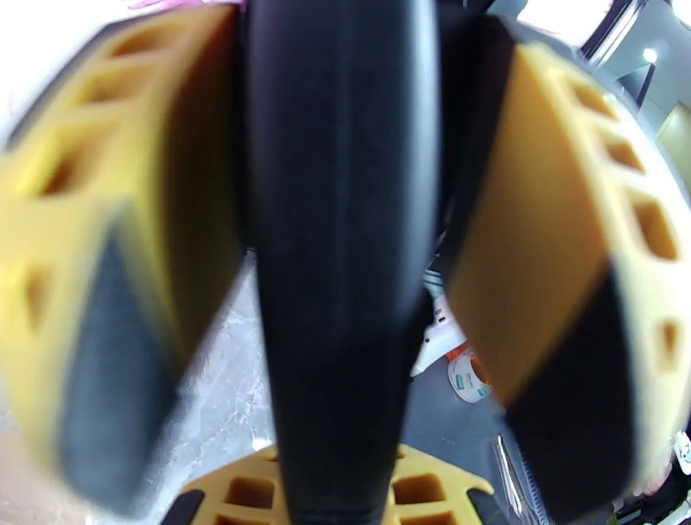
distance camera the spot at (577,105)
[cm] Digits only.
4

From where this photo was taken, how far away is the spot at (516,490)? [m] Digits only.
0.52

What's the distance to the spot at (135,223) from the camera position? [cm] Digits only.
3

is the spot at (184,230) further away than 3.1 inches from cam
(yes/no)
No

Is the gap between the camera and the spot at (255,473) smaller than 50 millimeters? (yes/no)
No

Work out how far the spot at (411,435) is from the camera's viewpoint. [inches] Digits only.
20

